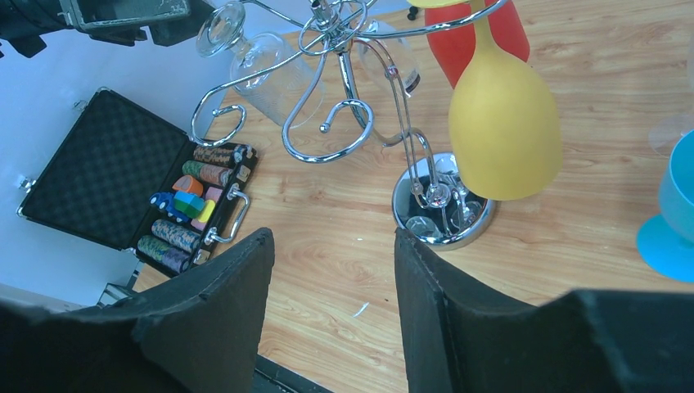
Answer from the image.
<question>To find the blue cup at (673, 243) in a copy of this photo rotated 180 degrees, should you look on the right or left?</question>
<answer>Left.</answer>
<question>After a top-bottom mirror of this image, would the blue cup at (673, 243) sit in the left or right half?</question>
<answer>Right.</answer>
